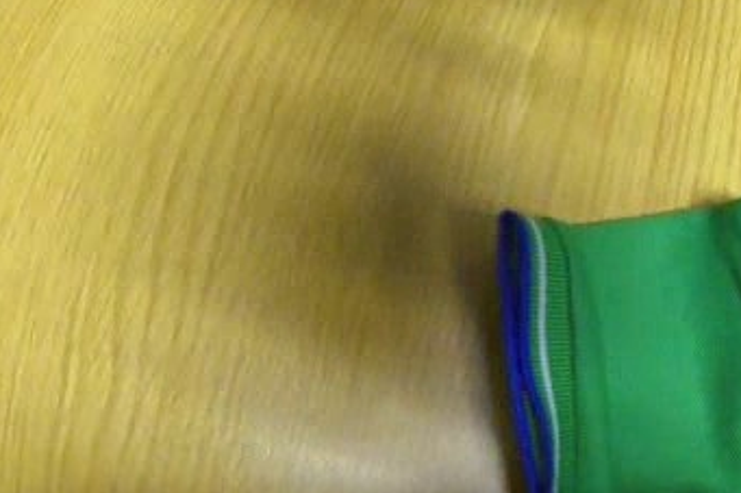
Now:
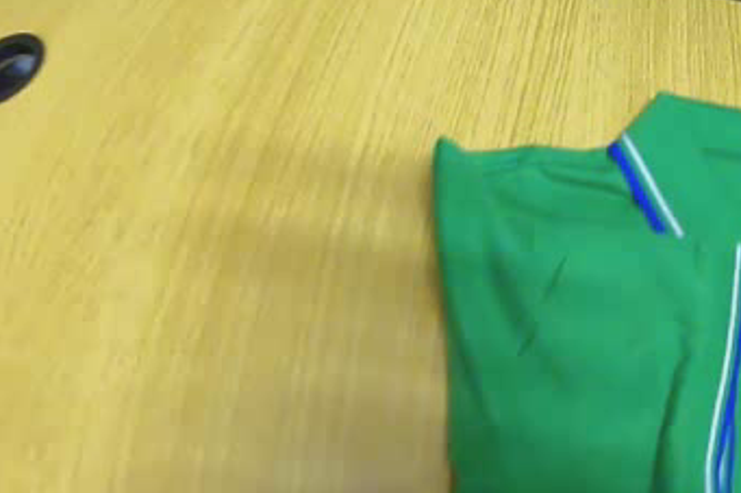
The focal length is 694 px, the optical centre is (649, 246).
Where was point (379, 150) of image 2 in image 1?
out of view
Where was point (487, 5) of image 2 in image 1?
out of view
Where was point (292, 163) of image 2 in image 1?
[715, 135]
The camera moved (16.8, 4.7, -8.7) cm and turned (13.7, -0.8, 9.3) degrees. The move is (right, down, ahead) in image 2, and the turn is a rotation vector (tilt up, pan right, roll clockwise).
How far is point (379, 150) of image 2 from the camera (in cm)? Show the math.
In image 1: out of view, so can't triangulate
Depth by eye ≈ 28.0 cm
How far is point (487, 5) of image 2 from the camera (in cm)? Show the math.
In image 1: out of view, so can't triangulate
Depth by eye ≈ 34.1 cm
